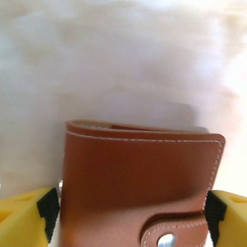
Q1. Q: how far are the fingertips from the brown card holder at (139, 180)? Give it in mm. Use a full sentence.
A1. The brown card holder at (139, 180) sits 14mm from the gripper's fingertips.

